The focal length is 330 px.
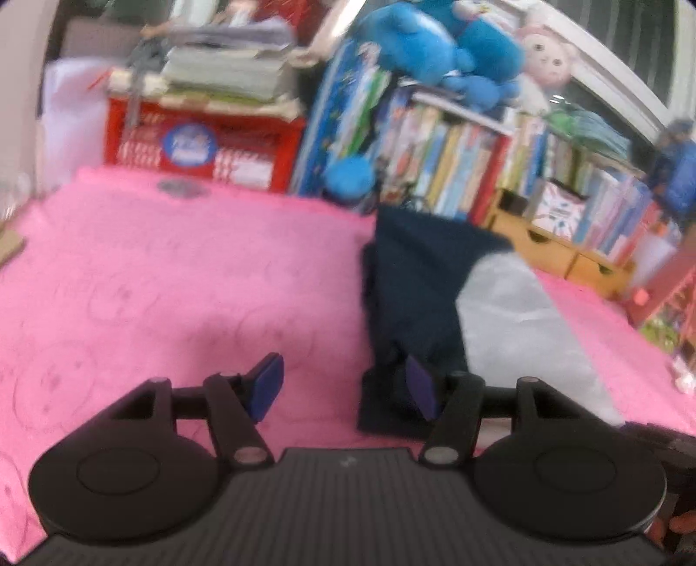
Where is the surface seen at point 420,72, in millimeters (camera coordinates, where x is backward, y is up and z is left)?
(-458, 353, -124)

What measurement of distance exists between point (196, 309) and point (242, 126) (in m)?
0.346

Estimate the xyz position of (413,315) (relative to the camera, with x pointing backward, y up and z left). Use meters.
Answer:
(-0.222, -0.024, -0.046)

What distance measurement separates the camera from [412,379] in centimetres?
13.2

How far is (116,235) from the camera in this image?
0.282 meters

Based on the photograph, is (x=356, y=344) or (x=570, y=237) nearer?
(x=356, y=344)

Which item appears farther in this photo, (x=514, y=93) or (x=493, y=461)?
(x=514, y=93)

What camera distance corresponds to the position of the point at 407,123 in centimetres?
50.4

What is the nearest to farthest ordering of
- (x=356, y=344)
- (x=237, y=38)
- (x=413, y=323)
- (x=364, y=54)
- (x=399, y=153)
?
(x=413, y=323) → (x=356, y=344) → (x=237, y=38) → (x=364, y=54) → (x=399, y=153)

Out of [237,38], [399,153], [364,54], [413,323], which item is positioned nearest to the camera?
[413,323]

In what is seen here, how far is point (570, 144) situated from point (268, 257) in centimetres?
66.6

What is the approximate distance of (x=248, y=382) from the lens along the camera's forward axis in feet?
0.344

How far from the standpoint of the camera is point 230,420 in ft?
0.239

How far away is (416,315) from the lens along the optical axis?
223 millimetres

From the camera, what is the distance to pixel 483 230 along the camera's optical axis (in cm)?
35.6

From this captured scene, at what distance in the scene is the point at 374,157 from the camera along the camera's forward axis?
52.7 centimetres

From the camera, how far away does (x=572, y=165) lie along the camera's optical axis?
55.9cm

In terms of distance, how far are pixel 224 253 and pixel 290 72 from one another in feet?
0.974

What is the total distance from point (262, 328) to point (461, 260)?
0.630ft

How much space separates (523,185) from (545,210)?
0.075m

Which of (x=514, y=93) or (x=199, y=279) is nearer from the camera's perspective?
(x=199, y=279)

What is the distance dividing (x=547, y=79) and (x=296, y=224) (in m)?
0.619

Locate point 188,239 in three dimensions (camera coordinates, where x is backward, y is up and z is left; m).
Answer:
(-0.320, 0.045, 0.173)
